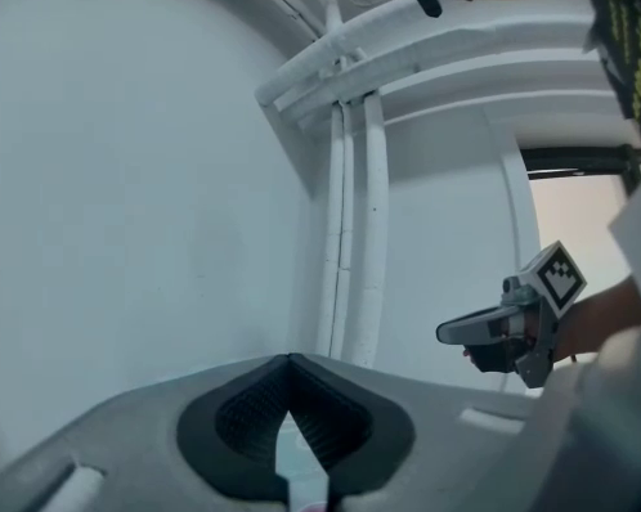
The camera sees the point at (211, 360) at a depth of 66 centimeters.
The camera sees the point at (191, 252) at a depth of 63 centimeters.
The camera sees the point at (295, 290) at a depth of 110 centimeters.
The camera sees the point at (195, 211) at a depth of 64 centimeters.
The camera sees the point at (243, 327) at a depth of 80 centimeters.
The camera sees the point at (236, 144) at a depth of 79 centimeters.
